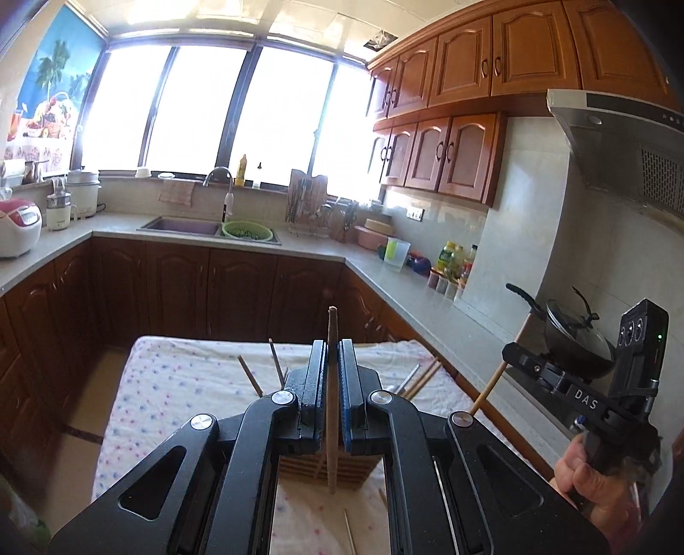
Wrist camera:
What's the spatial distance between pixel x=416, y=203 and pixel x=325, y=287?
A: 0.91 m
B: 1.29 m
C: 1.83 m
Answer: A
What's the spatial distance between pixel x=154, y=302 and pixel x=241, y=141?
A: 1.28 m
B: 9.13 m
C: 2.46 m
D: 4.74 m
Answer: A
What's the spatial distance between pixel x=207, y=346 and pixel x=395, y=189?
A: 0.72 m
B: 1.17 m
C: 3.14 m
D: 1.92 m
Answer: D
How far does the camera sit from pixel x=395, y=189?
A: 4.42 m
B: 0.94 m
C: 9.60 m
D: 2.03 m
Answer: D
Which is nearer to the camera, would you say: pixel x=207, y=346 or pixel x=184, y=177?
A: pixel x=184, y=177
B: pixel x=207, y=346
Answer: B
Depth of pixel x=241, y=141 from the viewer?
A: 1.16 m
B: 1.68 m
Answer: B
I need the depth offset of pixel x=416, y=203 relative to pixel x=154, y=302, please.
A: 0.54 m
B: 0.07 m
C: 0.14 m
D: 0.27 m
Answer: A
